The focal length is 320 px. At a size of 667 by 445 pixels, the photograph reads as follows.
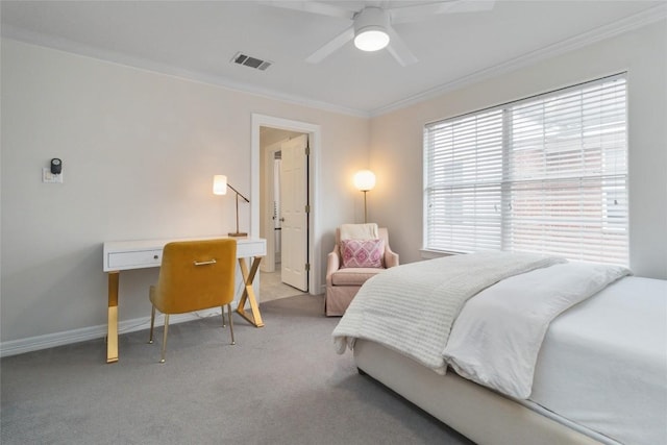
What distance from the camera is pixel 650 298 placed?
1.47 meters

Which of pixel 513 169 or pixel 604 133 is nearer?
pixel 604 133

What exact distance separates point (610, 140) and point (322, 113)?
114 inches

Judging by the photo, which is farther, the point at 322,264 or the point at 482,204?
the point at 322,264

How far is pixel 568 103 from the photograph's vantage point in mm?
2631

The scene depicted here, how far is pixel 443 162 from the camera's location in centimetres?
362

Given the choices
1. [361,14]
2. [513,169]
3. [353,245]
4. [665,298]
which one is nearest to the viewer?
[665,298]

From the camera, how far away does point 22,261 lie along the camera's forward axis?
2416mm

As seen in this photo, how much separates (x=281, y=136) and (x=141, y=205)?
284cm

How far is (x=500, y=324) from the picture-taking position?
4.21ft

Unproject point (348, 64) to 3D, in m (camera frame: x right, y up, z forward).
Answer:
(0.14, 1.48, 2.94)

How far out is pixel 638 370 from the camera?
98 cm

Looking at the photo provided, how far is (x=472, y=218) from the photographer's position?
3365mm

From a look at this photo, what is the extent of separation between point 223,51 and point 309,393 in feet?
9.00

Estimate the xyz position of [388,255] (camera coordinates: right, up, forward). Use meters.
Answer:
(0.63, -0.39, 3.65)

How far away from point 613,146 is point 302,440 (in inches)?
115

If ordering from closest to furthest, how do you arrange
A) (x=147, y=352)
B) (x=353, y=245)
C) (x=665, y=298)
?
(x=665, y=298)
(x=147, y=352)
(x=353, y=245)

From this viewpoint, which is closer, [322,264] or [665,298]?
[665,298]

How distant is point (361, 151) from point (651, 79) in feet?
9.44

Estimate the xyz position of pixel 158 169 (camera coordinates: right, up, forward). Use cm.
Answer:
(-165, 50, 298)

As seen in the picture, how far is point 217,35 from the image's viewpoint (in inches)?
97.1

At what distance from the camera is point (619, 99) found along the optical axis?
2373 mm

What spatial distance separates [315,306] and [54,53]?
324 cm
